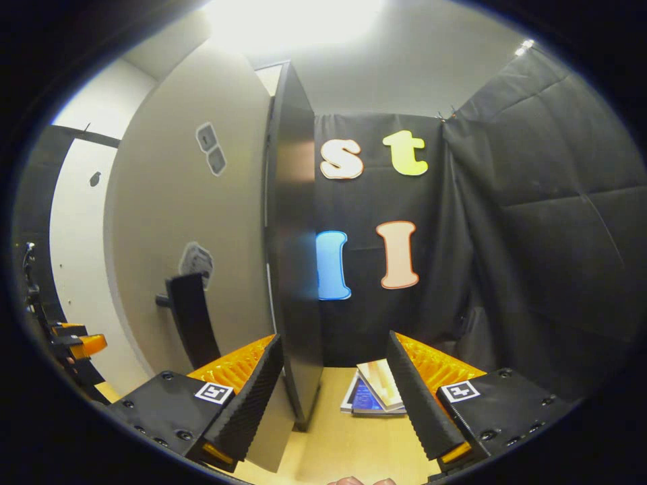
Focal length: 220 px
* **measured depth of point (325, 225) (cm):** 81.3
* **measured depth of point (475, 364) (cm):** 57.0
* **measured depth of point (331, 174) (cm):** 84.1
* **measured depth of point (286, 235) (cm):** 36.4
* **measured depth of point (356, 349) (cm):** 77.7
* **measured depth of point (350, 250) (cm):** 80.4
